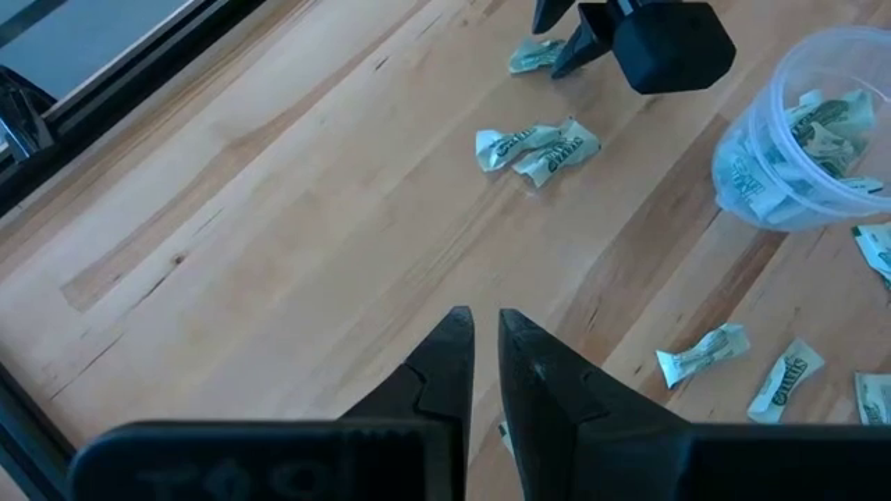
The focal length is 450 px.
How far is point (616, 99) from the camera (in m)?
0.332
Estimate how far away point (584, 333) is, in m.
0.287
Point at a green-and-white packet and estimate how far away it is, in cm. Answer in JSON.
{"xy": [721, 345], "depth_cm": 27.4}
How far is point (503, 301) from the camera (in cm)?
29.2
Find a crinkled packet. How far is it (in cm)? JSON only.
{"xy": [574, 148], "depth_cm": 31.2}
